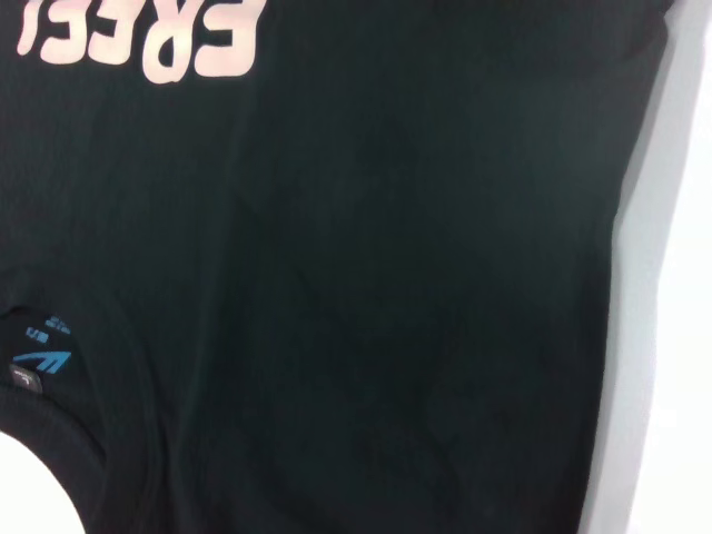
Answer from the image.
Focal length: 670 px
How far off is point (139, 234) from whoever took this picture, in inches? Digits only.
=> 12.2
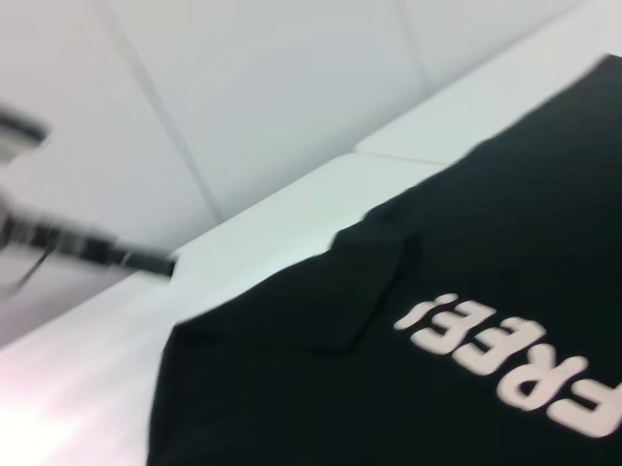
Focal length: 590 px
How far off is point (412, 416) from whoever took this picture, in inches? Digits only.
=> 14.2
